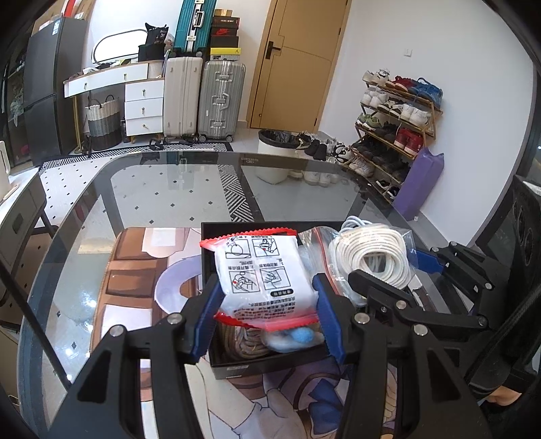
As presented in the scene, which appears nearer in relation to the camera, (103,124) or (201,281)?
(201,281)

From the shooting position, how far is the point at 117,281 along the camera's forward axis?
0.18 m

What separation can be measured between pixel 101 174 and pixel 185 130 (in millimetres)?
1440

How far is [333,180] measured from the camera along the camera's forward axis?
502 mm

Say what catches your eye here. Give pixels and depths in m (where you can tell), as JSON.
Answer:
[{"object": "shoe rack", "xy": [395, 128], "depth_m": 1.257}, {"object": "white bin", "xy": [273, 149], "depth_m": 1.090}, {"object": "round-cornered glass table", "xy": [169, 189]}, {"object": "tan rope coil", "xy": [244, 344]}, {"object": "printed mat", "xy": [134, 271], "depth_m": 0.193}, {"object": "black box", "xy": [270, 366]}]

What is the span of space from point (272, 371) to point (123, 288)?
0.17 m

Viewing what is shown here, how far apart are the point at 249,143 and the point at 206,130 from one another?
407 mm

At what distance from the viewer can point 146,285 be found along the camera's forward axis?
7.29 inches

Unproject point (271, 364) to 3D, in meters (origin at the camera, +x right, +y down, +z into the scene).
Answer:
(0.001, 0.092, 0.114)

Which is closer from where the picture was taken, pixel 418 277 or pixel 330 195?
pixel 418 277

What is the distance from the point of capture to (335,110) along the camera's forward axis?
2.05 meters

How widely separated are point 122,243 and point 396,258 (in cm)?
29.6

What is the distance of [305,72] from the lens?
6.028 feet

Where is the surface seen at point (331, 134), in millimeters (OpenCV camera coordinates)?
(734, -1054, 2193)

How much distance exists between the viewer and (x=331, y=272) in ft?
0.49

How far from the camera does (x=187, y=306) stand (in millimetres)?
83

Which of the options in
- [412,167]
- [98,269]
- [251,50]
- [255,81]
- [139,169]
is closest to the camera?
[98,269]

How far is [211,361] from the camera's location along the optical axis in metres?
0.09
